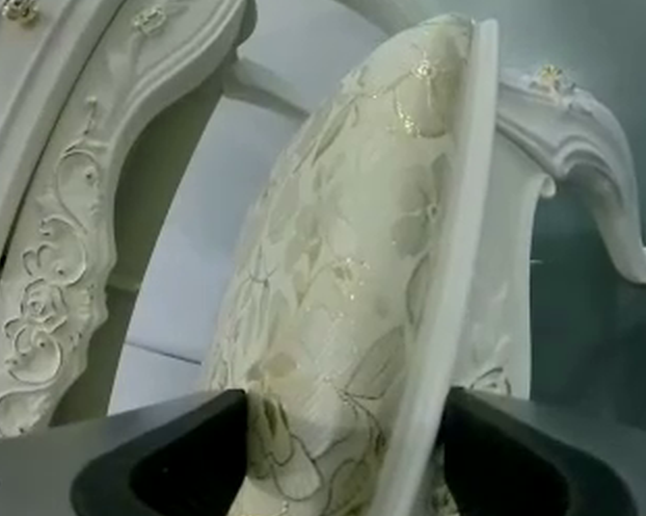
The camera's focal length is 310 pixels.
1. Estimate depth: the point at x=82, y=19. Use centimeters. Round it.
18 cm
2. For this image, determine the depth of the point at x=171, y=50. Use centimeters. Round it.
22 cm
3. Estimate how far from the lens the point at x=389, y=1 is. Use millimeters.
315 mm
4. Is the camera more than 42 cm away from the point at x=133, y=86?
no
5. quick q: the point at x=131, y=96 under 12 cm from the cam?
no
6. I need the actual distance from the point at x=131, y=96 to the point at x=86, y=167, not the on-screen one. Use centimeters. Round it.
7 cm
